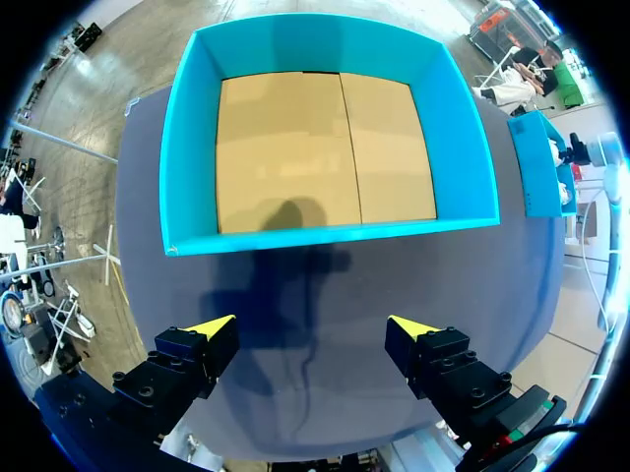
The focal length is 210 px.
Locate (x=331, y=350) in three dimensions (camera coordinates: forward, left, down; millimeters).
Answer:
(318, -30, 186)

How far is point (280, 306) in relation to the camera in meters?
0.304

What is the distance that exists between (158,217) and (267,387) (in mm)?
359

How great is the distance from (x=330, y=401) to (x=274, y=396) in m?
0.113

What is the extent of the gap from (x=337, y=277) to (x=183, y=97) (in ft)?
1.045

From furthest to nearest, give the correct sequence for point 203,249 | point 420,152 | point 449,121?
point 420,152
point 449,121
point 203,249

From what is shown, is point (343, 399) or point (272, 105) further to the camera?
point (343, 399)

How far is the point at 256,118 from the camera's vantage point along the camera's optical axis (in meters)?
0.277

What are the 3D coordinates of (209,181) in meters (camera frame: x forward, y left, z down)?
(0.255, 0.144, -0.082)

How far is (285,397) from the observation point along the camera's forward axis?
318 mm

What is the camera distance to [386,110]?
29.7cm

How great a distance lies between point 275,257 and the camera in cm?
29.8

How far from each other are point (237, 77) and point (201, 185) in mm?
223

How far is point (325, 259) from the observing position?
306mm

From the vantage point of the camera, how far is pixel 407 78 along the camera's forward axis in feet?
0.909

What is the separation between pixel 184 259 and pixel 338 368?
321 mm

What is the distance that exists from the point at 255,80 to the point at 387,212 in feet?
1.048

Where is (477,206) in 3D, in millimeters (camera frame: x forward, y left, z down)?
(217, -225, -46)

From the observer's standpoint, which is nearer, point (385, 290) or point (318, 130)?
point (318, 130)

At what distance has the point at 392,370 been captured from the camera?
33.5 centimetres

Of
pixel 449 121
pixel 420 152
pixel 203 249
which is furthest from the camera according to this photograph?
pixel 420 152

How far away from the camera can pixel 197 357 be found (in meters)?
0.061
